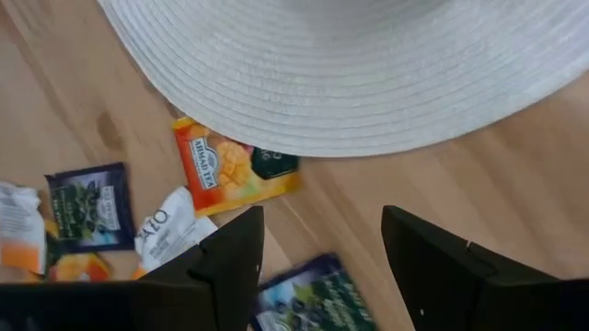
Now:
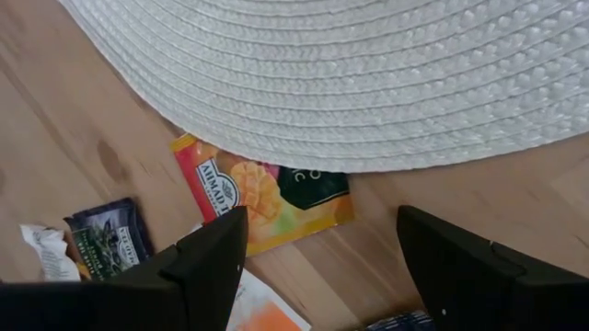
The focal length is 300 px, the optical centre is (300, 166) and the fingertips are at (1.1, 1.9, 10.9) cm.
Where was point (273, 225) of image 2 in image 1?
[241, 189]
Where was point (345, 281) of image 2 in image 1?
[286, 235]
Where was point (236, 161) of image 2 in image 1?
[222, 140]
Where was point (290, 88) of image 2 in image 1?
[269, 97]
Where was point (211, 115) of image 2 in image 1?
[210, 106]
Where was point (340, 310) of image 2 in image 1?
[279, 255]
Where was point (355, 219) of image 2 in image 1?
[299, 189]
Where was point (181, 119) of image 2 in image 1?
[185, 105]
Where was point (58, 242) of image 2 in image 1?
[31, 198]
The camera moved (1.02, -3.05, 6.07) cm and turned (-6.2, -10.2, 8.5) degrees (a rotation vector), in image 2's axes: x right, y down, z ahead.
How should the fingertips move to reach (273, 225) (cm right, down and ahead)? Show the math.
Match in image 1: (241, 189)
Lens distortion: small
Corrected for the turn = (241, 189) rotated by (6.2, 10.2, -8.5) degrees = (297, 161)
Parallax in y = 161 - 225 = -64 px
Pixels from centre = 161 - 166 = -5 px
Depth = (focal length * move down - pixels from centre * move ahead) / parallax = (300 * (-3.05) - (-5) * 6.07) / (-64) = (-915 - (-30.35)) / (-64) = -884.65 / (-64) = 13.8 cm
Right of the camera = (x - centre x) * depth / focal length = (273 - 300) * 13.8 / 300 = -1.2 cm
Down from the camera = (y - centre y) * depth / focal length = (225 - 166) * 13.8 / 300 = 2.7 cm
Offset = (right, down, depth) - fingertips = (-1.2, 2.7, 13.8) - (1.1, 1.9, 10.9) = (-2.3, 0.8, 2.9) cm
Between the fingers? no
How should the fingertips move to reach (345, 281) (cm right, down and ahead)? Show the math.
Match in image 1: (286, 235)
Lens distortion: small
Corrected for the turn = (286, 235) rotated by (6.2, 10.2, -8.5) degrees = (347, 199)
Parallax in y = 199 - 281 = -82 px
Pixels from centre = 199 - 166 = 33 px
Depth = (focal length * move down - pixels from centre * move ahead) / parallax = (300 * (-3.05) - 33 * 6.07) / (-82) = (-915 - 200.31) / (-82) = -1115.31 / (-82) = 13.6 cm
Right of the camera = (x - centre x) * depth / focal length = (345 - 300) * 13.6 / 300 = 2.0 cm
Down from the camera = (y - centre y) * depth / focal length = (281 - 166) * 13.6 / 300 = 5.2 cm
Offset = (right, down, depth) - fingertips = (2.0, 5.2, 13.6) - (1.1, 1.9, 10.9) = (0.9, 3.3, 2.7) cm
Between the fingers? no
